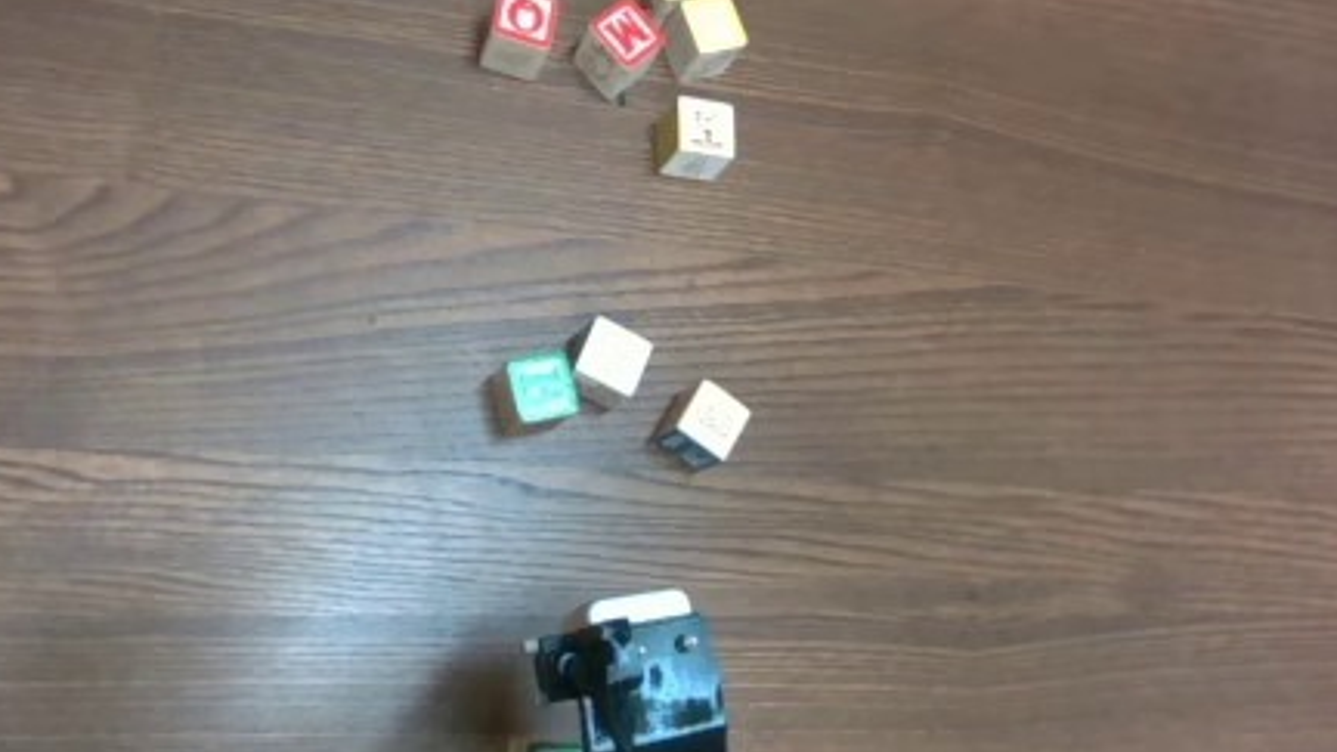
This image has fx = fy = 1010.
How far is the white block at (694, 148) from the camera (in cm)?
49.2
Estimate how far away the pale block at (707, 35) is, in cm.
51.1
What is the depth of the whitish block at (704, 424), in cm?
48.5
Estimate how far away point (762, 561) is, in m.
0.518
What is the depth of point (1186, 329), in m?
0.627
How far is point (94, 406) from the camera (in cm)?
43.3
